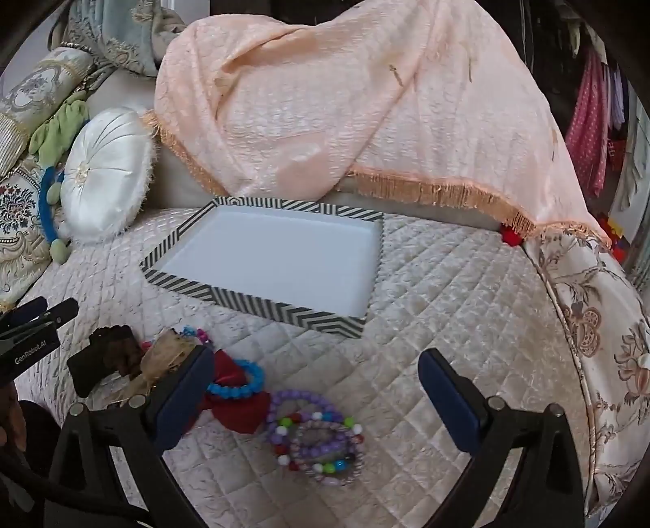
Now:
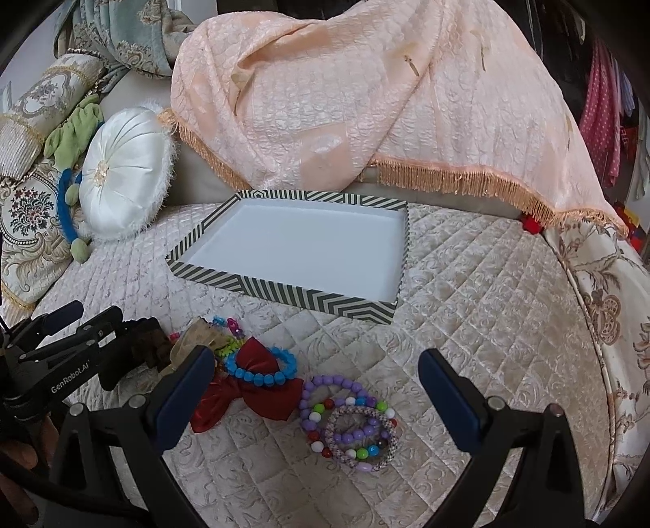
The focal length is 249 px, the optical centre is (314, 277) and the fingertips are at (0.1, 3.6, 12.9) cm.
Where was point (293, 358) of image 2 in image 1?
[261, 371]
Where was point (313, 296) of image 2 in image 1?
[282, 309]
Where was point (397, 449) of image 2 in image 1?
[364, 465]
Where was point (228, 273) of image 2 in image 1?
[199, 283]
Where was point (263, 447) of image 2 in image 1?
[231, 459]
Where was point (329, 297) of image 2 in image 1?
[298, 310]
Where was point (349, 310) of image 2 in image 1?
[318, 324]
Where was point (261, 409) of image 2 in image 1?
[228, 422]
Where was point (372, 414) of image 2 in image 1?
[339, 430]
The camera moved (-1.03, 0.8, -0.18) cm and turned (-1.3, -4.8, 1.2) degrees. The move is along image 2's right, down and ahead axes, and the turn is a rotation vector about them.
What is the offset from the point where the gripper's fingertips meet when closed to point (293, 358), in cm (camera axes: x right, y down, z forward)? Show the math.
Match in image 1: (261, 371)
Lens distortion: small
With the camera's turn undone = (261, 371) rotated by (1.3, 4.8, -1.2) degrees = (285, 364)
Shift in x = 285 - 293 = -8 px, too small to triangulate
Depth ≈ 22.7 cm
Right of the camera ≈ -1.9 cm
Down from the camera ≈ 7.6 cm
Offset = (right, down, depth) - fingertips = (-1.9, 7.6, 22.7) - (0.1, 3.6, 12.9) = (-2.0, 4.0, 9.8) cm
If I closed now, would that point be between the fingertips? no
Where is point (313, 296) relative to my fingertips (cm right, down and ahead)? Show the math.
Match in image 1: (282, 309)
Lens distortion: small
With the camera's turn undone = (282, 309) rotated by (1.3, 4.8, -1.2) degrees = (304, 304)
Shift in x = 304 - 313 = -9 px, too small to triangulate
Depth ≈ 26.1 cm
Right of the camera = (x - centre x) · depth / focal length = (313 - 314) · 26.1 / 249 = -0.1 cm
Down from the camera = (y - centre y) · depth / focal length = (296 - 277) · 26.1 / 249 = 2.0 cm
Offset = (right, down, depth) - fingertips = (-0.1, 2.0, 26.1) - (0.1, 3.6, 12.9) = (-0.2, -1.6, 13.2) cm
If I closed now, would that point be between the fingertips? no
